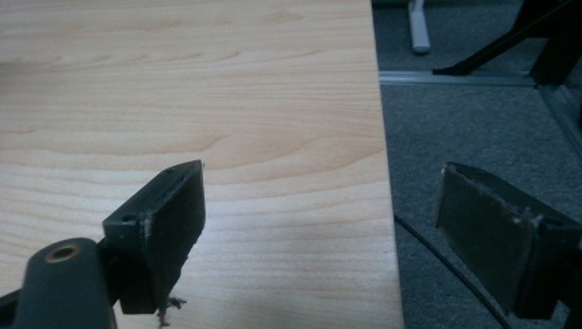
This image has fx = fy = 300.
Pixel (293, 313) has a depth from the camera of 4.4 in.
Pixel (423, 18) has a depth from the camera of 64.5 in.
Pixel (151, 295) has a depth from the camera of 2.6 in.
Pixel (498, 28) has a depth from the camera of 61.8 in.
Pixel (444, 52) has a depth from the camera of 57.5 in.
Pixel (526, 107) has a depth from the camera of 45.7 in.
